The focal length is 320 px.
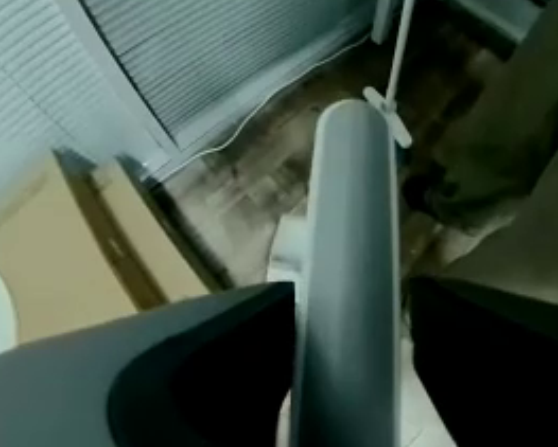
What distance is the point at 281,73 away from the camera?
1.01 meters

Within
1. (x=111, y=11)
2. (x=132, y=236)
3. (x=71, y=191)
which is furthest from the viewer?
(x=132, y=236)

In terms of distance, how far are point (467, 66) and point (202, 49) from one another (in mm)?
997

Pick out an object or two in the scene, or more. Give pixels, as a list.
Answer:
- dustpan handle (342, 280)

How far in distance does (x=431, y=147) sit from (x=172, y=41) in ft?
2.69

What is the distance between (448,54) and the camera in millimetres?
1023

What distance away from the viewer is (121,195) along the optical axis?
2.359 feet

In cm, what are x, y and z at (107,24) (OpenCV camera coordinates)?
(-34.4, -34.7, 51.2)

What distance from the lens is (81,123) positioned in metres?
0.65

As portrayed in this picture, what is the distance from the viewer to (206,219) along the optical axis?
37.63 inches

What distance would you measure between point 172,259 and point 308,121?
59.7cm

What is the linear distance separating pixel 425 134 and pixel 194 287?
2.693 feet

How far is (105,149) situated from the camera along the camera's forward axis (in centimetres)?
76.2

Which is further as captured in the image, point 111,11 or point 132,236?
point 132,236

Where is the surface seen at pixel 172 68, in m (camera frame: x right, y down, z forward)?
(-0.269, -0.355, 0.712)

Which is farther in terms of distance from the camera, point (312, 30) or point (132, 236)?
point (312, 30)

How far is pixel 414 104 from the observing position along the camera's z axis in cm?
98.1

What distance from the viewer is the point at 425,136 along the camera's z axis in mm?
948
